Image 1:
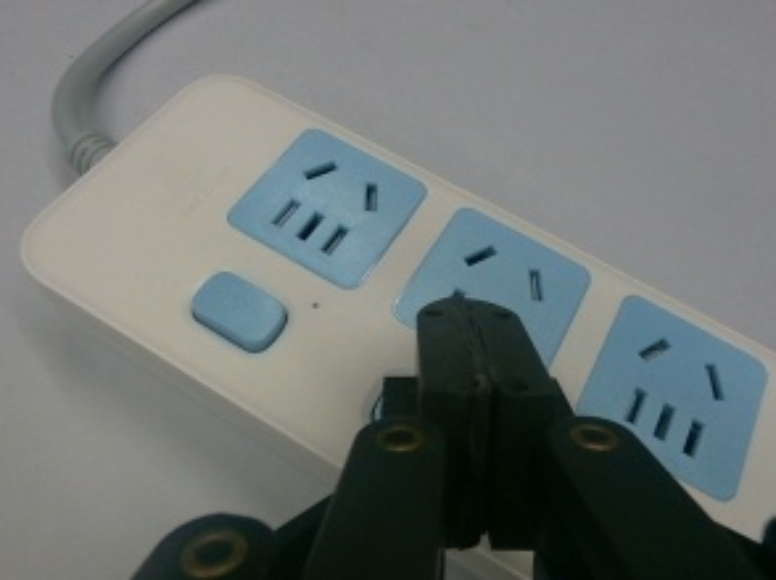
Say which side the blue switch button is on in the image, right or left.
left

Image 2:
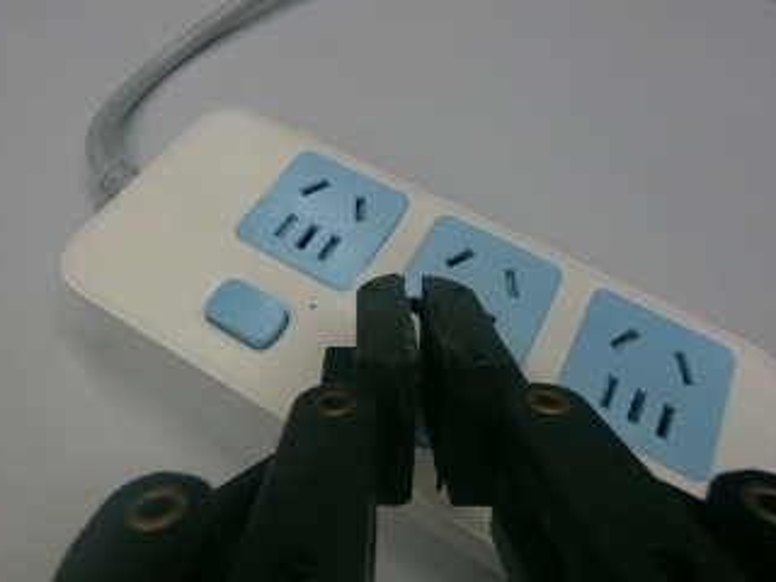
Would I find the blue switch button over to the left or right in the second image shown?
left

